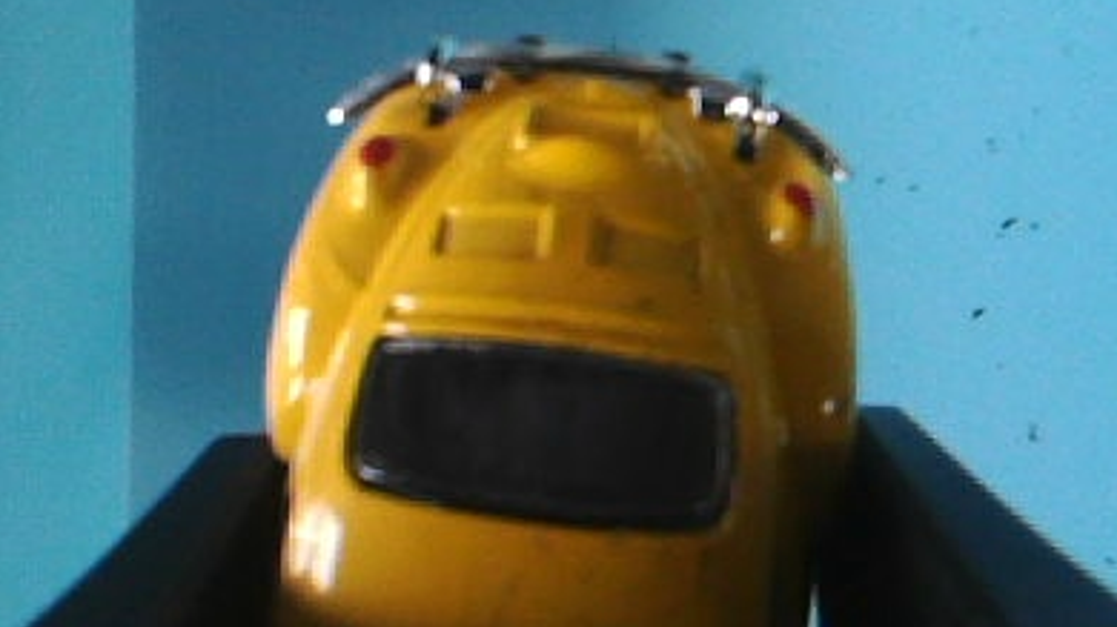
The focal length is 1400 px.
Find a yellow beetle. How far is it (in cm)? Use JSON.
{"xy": [565, 333], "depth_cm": 9.2}
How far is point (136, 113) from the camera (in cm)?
26.7
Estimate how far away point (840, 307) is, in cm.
16.3
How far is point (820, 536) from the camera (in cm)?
11.0
